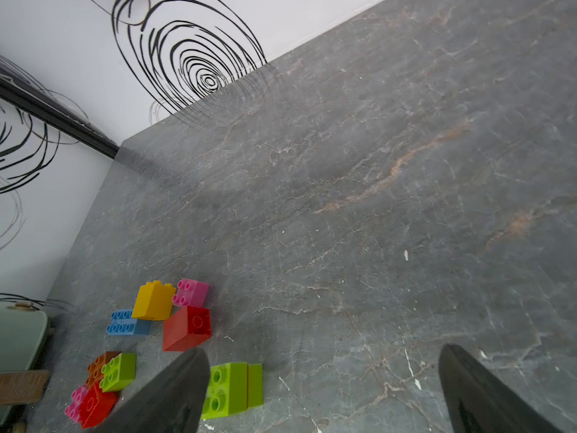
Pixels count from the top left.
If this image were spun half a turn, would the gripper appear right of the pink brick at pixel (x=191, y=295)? no
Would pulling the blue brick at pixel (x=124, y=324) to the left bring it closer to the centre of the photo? no
